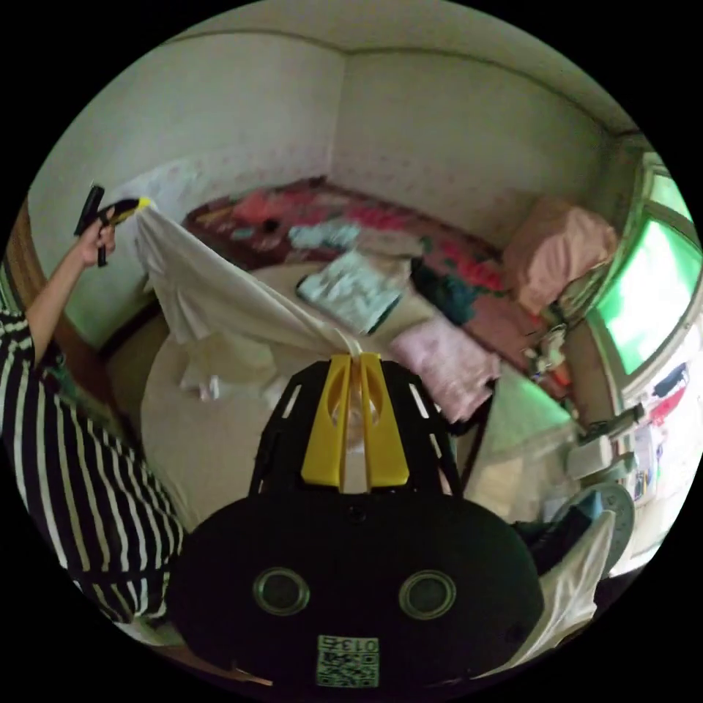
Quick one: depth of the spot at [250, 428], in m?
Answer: The camera is 0.464 m from the spot at [250, 428].
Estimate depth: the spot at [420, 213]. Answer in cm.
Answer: The depth is 186.2 cm.
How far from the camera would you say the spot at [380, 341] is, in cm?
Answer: Close to 67.0 cm.
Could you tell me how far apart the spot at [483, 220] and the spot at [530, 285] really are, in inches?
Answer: The distance is about 44.2 in.
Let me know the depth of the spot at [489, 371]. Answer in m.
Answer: Its depth is about 0.604 m.
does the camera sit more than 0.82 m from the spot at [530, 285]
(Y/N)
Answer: Y
